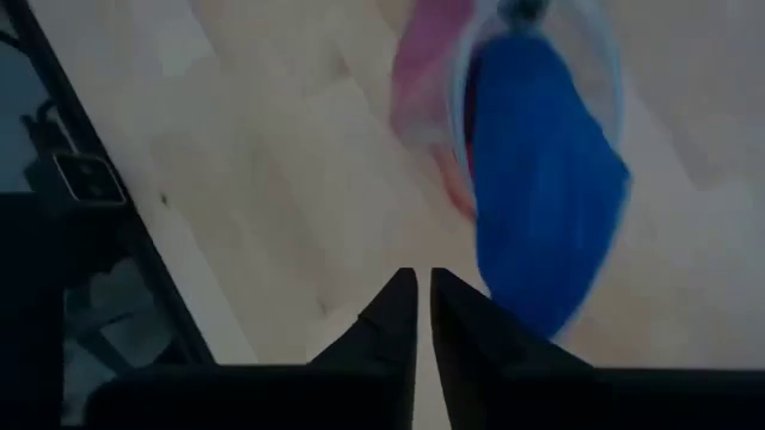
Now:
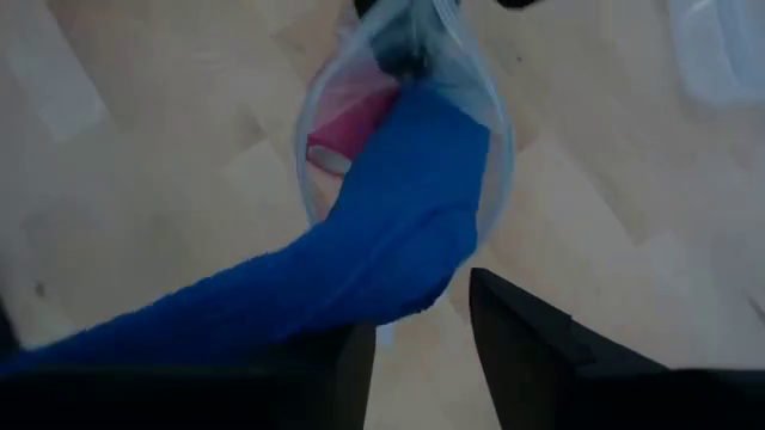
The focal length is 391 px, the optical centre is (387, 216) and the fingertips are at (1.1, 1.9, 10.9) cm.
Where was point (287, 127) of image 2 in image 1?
[379, 66]
